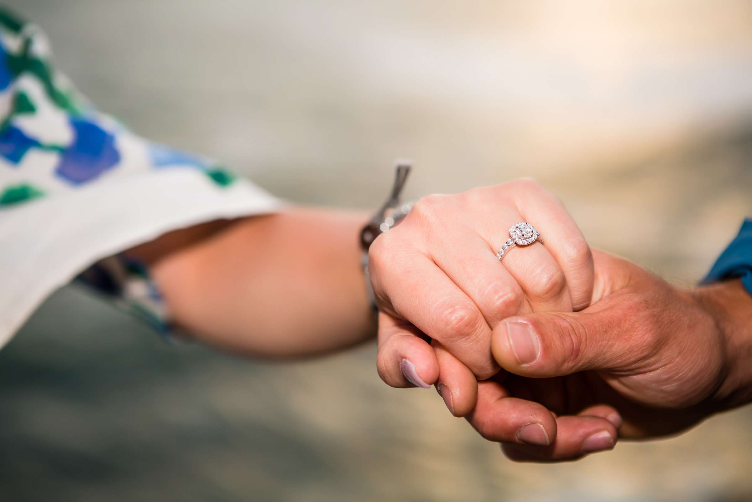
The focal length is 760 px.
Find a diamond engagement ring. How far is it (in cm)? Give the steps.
Pixel: (519, 238)
Opposite edges: (496, 253), (535, 229)
Span in pixels = √((535 − 496)² + (253 − 229)²) = 46 px
True span ≈ 1.8 cm
Depth = focal length × true span ÷ span in pixels = 760 × 1.8 ÷ 46 = 29.7 cm
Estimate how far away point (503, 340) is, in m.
0.281
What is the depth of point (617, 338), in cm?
30.1
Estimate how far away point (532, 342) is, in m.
0.280
